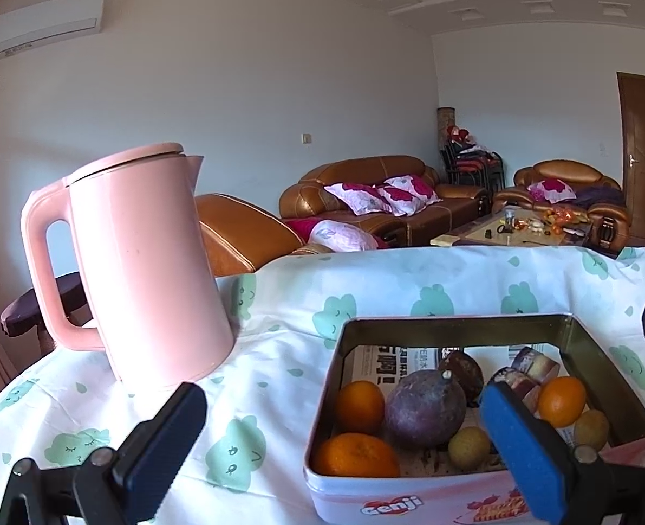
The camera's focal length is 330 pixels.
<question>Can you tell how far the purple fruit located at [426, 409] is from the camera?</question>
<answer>Approximately 16.3cm</answer>
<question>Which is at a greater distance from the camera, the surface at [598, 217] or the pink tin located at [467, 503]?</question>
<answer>The surface at [598, 217]</answer>
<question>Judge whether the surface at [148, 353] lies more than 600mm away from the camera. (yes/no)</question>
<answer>No</answer>
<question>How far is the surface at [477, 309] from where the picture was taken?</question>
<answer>Approximately 29.6cm</answer>
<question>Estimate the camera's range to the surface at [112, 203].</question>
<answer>Approximately 22.7cm</answer>
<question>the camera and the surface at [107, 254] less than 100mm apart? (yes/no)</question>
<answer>No</answer>
